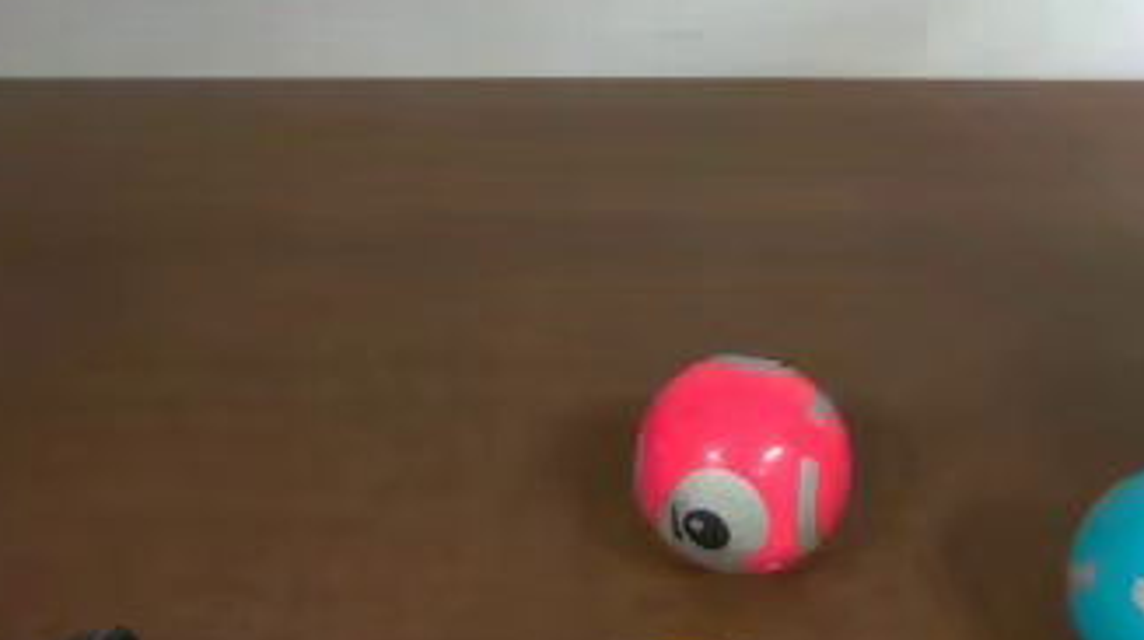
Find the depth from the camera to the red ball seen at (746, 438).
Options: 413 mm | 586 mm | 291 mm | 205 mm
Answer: 291 mm
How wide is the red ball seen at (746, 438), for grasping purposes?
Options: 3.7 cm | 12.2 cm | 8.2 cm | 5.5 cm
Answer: 5.5 cm
